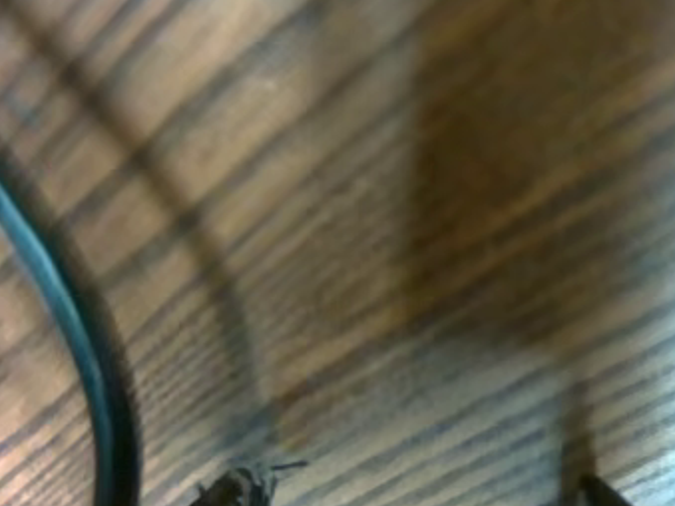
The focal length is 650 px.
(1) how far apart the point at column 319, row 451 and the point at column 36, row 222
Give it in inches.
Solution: 2.1
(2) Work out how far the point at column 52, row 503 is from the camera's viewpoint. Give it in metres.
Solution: 0.124
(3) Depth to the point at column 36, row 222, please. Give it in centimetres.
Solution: 9.7
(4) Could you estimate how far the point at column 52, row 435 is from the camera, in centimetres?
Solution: 11.6
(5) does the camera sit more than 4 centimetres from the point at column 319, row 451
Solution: Yes
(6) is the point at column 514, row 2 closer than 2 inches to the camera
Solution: No
